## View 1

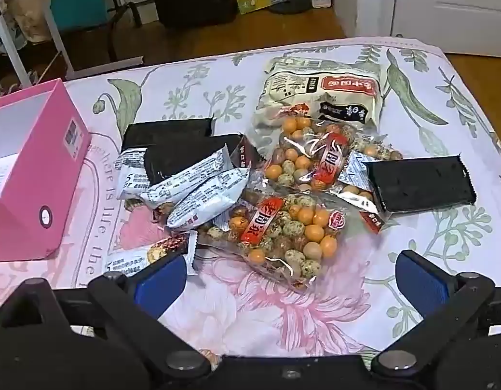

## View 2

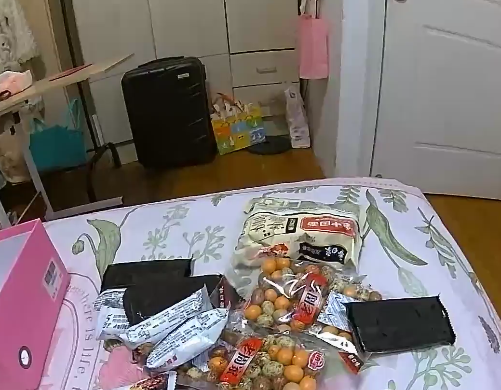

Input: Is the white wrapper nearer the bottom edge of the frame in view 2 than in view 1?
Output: yes
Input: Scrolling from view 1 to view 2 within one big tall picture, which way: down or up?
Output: up
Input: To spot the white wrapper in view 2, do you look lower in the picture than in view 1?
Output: yes
